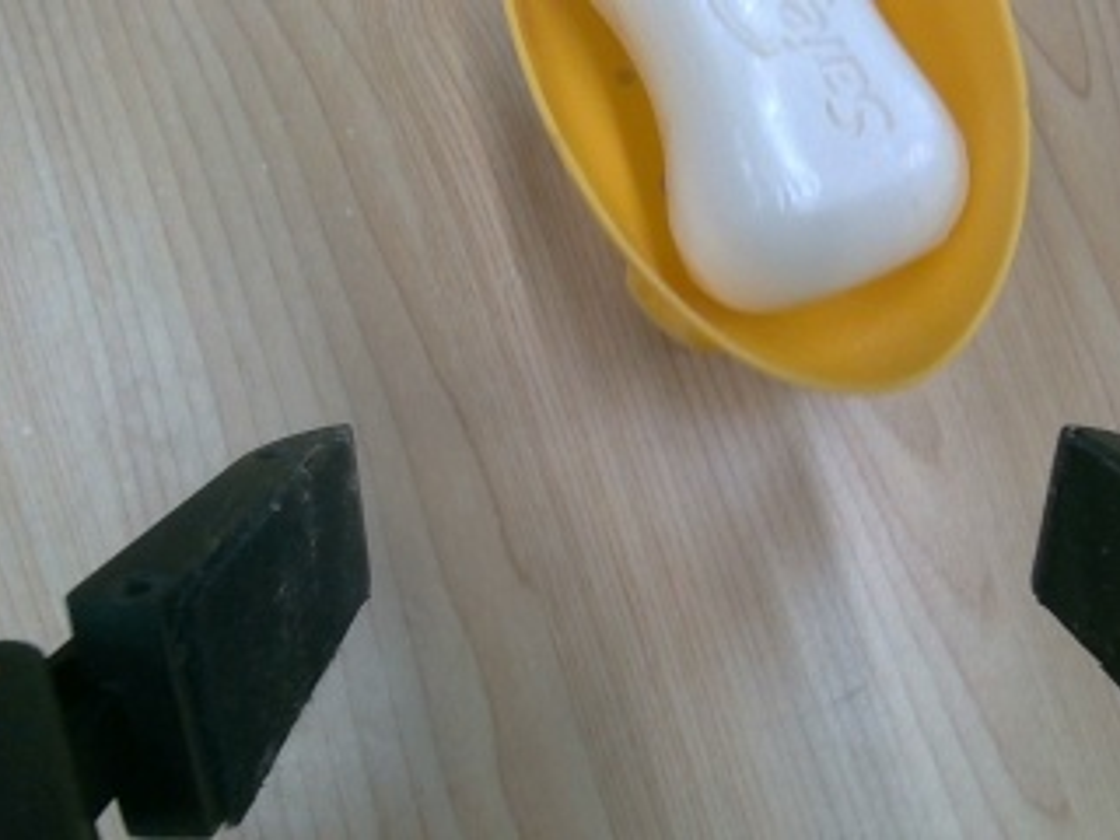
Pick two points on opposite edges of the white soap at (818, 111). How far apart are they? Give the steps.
True size ≈ 4.2 cm
Opposite edges: (665, 164), (923, 76)
Size in pixels = √((923 - 665)² + (164 - 76)²) = 273 px
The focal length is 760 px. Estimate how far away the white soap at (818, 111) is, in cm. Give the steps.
Depth = focal length × true size / size in pixels = 760 × 4.2 / 273 = 11.7 cm
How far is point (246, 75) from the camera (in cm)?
17.4
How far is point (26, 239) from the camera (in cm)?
17.1
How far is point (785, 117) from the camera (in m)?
0.114
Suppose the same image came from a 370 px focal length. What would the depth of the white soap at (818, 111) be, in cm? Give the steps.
Depth = focal length × true size / size in pixels = 370 × 4.2 / 273 = 5.7 cm
